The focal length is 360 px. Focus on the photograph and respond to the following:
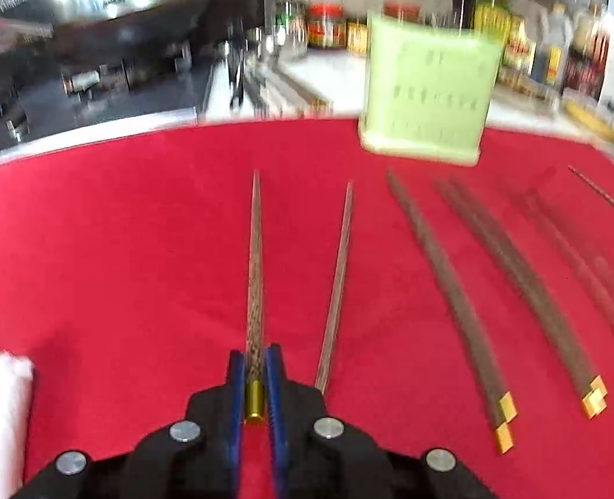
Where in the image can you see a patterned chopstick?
(255, 266)

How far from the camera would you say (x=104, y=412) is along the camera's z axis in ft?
0.526

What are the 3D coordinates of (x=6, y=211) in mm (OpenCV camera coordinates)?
(-316, -48, 287)

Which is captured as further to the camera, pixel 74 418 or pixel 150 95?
pixel 150 95

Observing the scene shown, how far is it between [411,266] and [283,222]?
0.103 m

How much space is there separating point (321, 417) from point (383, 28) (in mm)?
339

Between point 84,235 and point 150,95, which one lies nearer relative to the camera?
point 84,235

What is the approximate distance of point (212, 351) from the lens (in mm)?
196

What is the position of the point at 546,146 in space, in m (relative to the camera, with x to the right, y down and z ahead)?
(0.369, -0.159, 0.447)

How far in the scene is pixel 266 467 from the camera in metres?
0.151

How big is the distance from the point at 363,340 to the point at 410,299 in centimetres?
4.7

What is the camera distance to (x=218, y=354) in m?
0.195

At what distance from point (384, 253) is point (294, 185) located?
10.6 cm

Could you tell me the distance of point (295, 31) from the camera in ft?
2.133

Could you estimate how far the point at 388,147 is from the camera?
37.9 centimetres

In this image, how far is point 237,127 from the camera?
1.318 feet

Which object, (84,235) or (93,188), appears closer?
(84,235)

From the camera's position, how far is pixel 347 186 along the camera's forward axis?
12.61 inches
